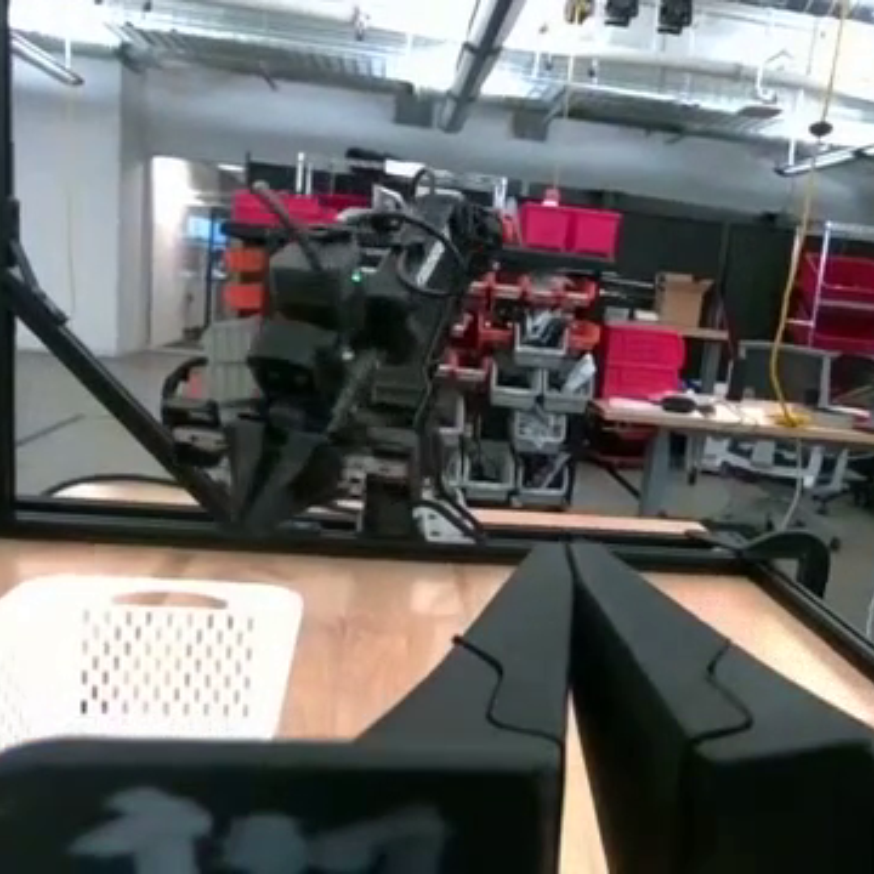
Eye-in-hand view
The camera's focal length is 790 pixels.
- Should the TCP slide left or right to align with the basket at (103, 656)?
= left
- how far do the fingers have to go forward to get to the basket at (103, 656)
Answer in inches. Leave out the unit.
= 10.1
